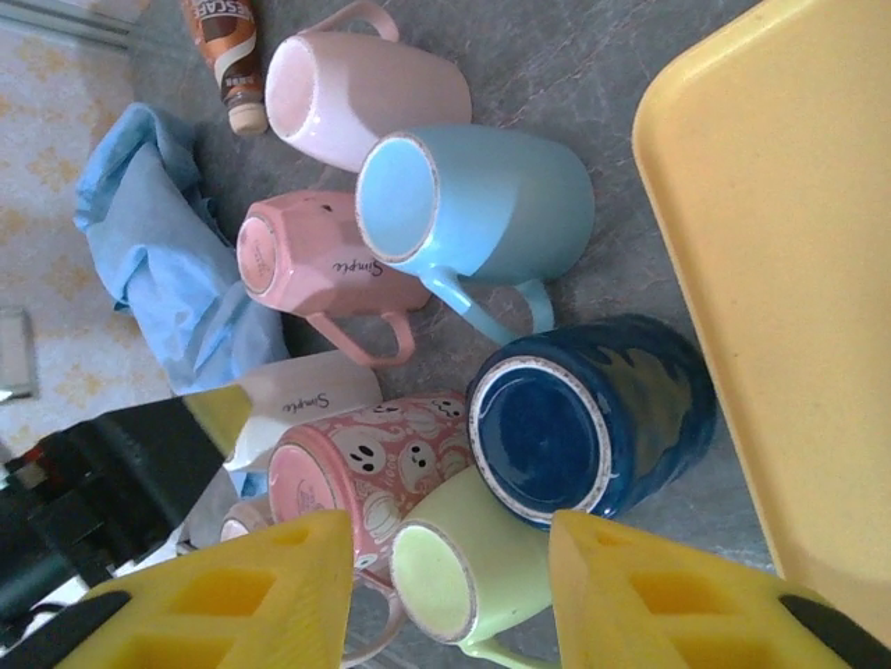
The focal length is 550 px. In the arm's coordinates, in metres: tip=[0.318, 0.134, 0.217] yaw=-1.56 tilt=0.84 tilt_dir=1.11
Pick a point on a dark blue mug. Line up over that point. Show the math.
Dark blue mug: at (592, 414)
Spot straight below the gripper: (776, 376)
Offset right in the image ≈ -0.041 m
Offset up in the image ≈ -0.009 m
Image right, in the arm's axes = (cos(yaw), sin(yaw)) = (cos(-1.56), sin(-1.56)) = (0.011, -1.000)
Image up, in the arm's axes = (-sin(yaw), cos(yaw)) = (1.000, 0.011)
Move = offset right × image right + offset up × image up = -0.041 × (0.011, -1.000) + (-0.009) × (1.000, 0.011) = (-0.009, 0.041) m
Goal = tip + move = (0.318, 0.134) + (-0.009, 0.041) = (0.309, 0.175) m
Distance to move = √((-0.009)² + 0.041²) = 0.042 m
Lined up before moving (within 0.02 m)? 0.042 ≥ 0.02, so no
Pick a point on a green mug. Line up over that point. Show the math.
Green mug: at (468, 565)
Spot straight below the gripper: (776, 376)
Offset right in the image ≈ -0.090 m
Offset up in the image ≈ -0.082 m
Image right, in the arm's axes = (cos(yaw), sin(yaw)) = (cos(-1.56), sin(-1.56)) = (0.011, -1.000)
Image up, in the arm's axes = (-sin(yaw), cos(yaw)) = (1.000, 0.011)
Move = offset right × image right + offset up × image up = -0.090 × (0.011, -1.000) + (-0.082) × (1.000, 0.011) = (-0.083, 0.089) m
Goal = tip + move = (0.318, 0.134) + (-0.083, 0.089) = (0.235, 0.223) m
Distance to move = √((-0.083)² + 0.089²) = 0.122 m
Lined up before moving (within 0.02 m)? 0.122 ≥ 0.02, so no
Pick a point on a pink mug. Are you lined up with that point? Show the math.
Pink mug: at (308, 265)
Spot straight below the gripper: (776, 376)
Offset right in the image ≈ -0.209 m
Offset up in the image ≈ 0.047 m
Image right, in the arm's axes = (cos(yaw), sin(yaw)) = (cos(-1.56), sin(-1.56)) = (0.011, -1.000)
Image up, in the arm's axes = (-sin(yaw), cos(yaw)) = (1.000, 0.011)
Move = offset right × image right + offset up × image up = -0.209 × (0.011, -1.000) + 0.047 × (1.000, 0.011) = (0.045, 0.210) m
Goal = tip + move = (0.318, 0.134) + (0.045, 0.210) = (0.363, 0.344) m
Distance to move = √(0.045² + 0.210²) = 0.215 m
Lined up (within 0.02 m)? 0.215 ≥ 0.02, so no
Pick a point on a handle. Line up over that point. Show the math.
Handle: at (382, 21)
Spot straight below the gripper: (776, 376)
Offset right in the image ≈ -0.230 m
Offset up in the image ≈ 0.205 m
Image right, in the arm's axes = (cos(yaw), sin(yaw)) = (cos(-1.56), sin(-1.56)) = (0.011, -1.000)
Image up, in the arm's axes = (-sin(yaw), cos(yaw)) = (1.000, 0.011)
Move = offset right × image right + offset up × image up = -0.230 × (0.011, -1.000) + 0.205 × (1.000, 0.011) = (0.202, 0.232) m
Goal = tip + move = (0.318, 0.134) + (0.202, 0.232) = (0.520, 0.366) m
Distance to move = √(0.202² + 0.232²) = 0.308 m
Lined up before moving (within 0.02 m)? 0.308 ≥ 0.02, so no
